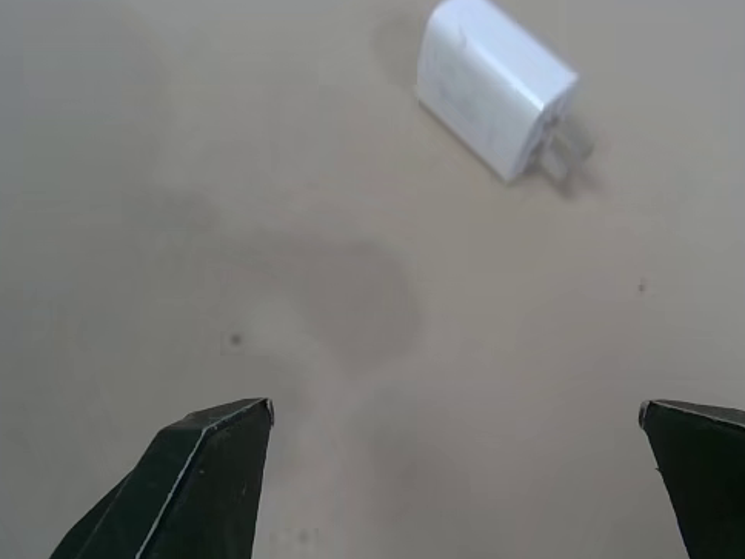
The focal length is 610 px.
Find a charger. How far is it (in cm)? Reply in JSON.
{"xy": [494, 82], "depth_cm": 18.5}
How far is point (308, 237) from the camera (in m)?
0.19
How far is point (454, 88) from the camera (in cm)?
19.5
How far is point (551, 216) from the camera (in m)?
0.21
